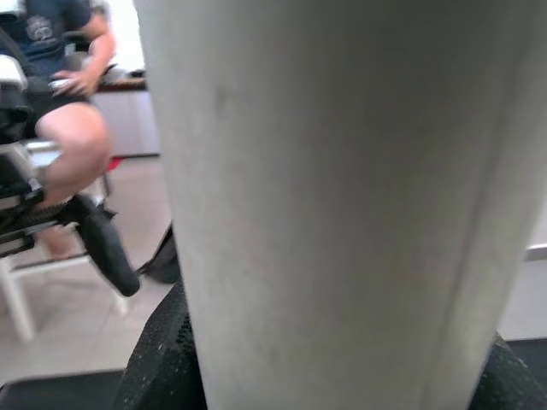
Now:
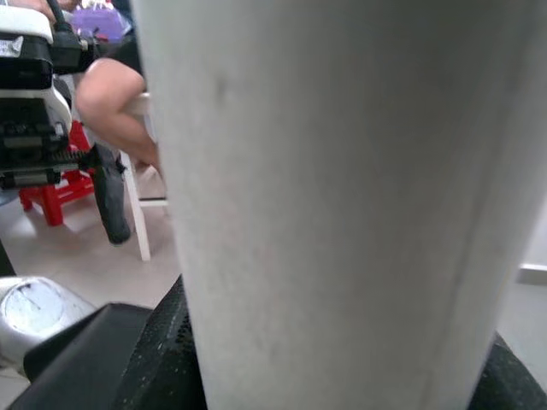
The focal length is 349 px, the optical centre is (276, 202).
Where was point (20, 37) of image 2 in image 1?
out of view
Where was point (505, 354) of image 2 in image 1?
on the gripper
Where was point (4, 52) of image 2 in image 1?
out of view
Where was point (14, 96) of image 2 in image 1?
out of view
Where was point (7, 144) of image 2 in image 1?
out of view
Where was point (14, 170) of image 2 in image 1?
out of view
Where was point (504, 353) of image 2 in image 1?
on the gripper
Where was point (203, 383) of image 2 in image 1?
on the gripper
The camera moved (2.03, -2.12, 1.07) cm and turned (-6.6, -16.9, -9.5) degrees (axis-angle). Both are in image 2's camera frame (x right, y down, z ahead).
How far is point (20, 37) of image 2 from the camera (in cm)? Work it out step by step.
Match in image 1: out of view, so can't triangulate
Estimated depth ≈ 16.7 cm
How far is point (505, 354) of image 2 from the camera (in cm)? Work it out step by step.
Match in image 1: it moves with the camera, so can't triangulate
Estimated depth ≈ 6.7 cm
